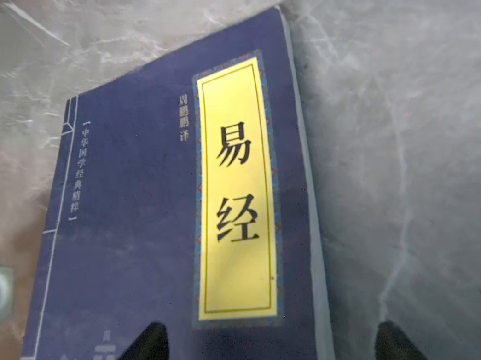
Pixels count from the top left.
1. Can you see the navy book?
Yes.
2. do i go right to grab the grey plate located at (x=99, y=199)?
Not in this picture.
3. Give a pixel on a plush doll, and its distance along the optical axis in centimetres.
Not in the image.
